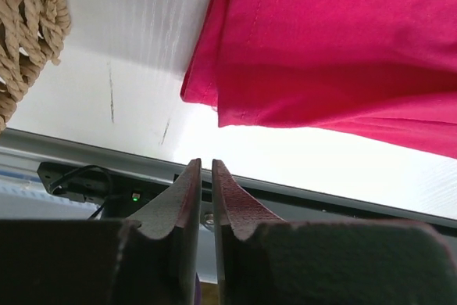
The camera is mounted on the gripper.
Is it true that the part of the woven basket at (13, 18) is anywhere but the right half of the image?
yes
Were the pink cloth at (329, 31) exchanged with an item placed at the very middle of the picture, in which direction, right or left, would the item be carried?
right
